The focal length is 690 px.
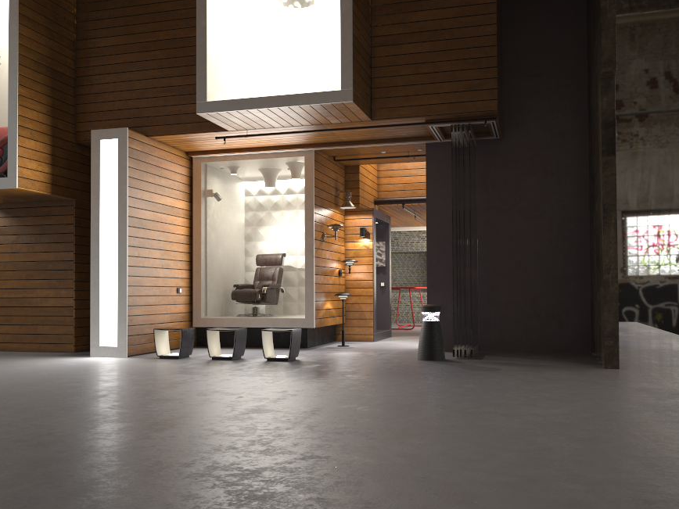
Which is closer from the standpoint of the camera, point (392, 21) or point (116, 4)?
point (392, 21)

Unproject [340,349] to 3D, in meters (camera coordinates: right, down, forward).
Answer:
(0.02, 1.42, 10.25)

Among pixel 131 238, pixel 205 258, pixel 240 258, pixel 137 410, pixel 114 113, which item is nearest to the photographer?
pixel 137 410

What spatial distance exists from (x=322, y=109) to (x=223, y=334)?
4267mm

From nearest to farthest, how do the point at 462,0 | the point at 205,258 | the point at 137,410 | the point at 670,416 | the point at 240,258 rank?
the point at 670,416, the point at 137,410, the point at 462,0, the point at 205,258, the point at 240,258

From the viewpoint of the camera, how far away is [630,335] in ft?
43.7

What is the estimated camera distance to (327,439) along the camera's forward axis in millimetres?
3933

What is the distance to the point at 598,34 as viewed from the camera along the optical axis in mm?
7890

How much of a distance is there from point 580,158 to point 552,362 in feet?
10.0

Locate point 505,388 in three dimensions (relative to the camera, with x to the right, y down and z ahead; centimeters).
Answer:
(146, 117, 601)

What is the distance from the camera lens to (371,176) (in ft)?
42.6

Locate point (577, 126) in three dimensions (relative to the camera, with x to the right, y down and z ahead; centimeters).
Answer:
(330, -178, 960)

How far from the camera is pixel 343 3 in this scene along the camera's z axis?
8180mm

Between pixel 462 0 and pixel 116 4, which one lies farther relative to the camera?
pixel 116 4

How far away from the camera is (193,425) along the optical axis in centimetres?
440

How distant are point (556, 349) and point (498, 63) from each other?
12.9ft

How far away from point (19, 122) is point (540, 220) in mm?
7100

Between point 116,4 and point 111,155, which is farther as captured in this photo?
point 116,4

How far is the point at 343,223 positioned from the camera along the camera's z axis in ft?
39.8

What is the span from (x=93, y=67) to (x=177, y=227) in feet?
8.49

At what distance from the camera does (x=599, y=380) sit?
6.49 metres

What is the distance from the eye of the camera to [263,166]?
11.4 m

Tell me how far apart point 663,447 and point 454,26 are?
21.0 ft
